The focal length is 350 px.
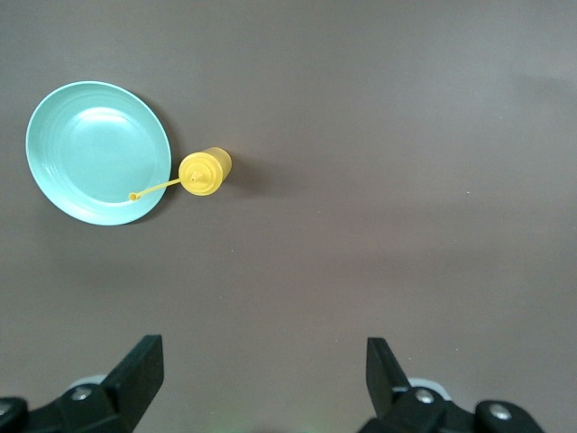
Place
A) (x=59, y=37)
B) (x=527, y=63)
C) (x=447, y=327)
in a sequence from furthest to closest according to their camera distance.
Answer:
1. (x=447, y=327)
2. (x=527, y=63)
3. (x=59, y=37)

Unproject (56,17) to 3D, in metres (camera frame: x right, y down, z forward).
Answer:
(-0.313, -0.268, 0.462)

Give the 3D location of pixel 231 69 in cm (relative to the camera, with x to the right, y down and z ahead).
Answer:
(-8.3, -20.8, 48.6)

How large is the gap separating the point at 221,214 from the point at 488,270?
17.64 inches

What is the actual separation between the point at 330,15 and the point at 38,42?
0.399 meters

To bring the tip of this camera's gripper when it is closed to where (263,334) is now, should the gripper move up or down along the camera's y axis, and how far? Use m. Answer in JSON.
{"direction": "down", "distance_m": 0.137}

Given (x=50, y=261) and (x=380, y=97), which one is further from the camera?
(x=50, y=261)

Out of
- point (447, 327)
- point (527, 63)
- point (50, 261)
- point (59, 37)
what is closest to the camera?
point (59, 37)

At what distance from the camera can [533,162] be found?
21.11 inches

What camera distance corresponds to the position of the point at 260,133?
508mm

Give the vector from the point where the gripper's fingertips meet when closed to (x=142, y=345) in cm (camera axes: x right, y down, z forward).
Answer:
(-4.8, -0.9, -2.7)

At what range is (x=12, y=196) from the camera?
0.518 m

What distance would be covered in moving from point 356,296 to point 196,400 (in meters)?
0.342

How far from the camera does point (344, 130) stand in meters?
0.512

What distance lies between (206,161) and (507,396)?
68.6 cm

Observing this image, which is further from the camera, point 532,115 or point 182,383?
point 182,383

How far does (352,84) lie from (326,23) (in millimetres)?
88

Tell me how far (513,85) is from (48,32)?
0.657 m

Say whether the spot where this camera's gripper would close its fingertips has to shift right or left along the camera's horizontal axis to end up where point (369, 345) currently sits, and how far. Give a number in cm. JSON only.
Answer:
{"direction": "right", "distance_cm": 4.3}

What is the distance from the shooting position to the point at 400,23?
48.0 cm

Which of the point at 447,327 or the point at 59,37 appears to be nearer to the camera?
the point at 59,37

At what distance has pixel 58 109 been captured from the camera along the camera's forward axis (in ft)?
1.563

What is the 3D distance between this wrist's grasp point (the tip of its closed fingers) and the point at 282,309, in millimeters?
428

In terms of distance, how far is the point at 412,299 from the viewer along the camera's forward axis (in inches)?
23.08

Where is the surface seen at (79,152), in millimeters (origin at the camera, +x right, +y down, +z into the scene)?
(-305, -96, 500)

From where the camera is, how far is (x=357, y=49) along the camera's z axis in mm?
486

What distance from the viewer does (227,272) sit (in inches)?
22.10
